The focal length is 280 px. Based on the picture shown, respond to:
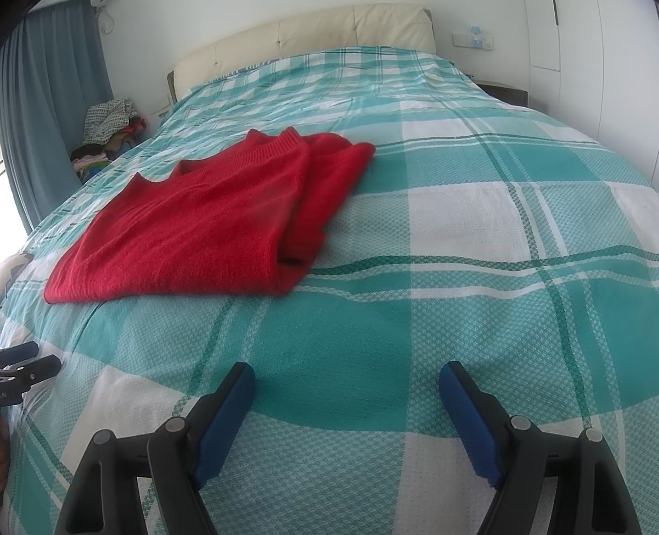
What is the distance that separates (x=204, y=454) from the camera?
5.7 cm

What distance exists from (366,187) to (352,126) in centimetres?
17.9

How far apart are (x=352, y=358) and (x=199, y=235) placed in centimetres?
12.6

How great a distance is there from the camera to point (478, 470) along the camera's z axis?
54 mm

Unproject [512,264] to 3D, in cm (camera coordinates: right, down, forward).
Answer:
(9.7, -0.3, 12.8)

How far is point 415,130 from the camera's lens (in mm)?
276

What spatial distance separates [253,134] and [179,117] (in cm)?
135.8

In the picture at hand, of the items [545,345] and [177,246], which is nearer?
[545,345]

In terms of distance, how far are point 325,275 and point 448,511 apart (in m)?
0.125

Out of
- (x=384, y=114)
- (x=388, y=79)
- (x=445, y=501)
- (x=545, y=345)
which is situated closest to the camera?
(x=445, y=501)

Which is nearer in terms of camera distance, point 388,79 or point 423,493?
point 423,493

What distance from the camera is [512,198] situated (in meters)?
0.159

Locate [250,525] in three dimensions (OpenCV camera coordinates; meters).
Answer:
(-0.027, 0.081, 0.059)

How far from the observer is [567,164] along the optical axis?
16.7 cm

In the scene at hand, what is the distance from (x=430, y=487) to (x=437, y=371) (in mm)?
43

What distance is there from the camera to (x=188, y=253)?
160 mm

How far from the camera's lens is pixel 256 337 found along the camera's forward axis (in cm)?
12.5

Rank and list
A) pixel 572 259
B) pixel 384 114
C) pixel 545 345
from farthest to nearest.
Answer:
pixel 384 114 → pixel 572 259 → pixel 545 345

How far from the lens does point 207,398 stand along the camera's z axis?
7.8cm

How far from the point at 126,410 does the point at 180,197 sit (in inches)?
7.32

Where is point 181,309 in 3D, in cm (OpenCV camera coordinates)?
(-8.7, 2.3, 14.8)

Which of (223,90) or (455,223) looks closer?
(455,223)

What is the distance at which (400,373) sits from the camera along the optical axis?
9.6 centimetres
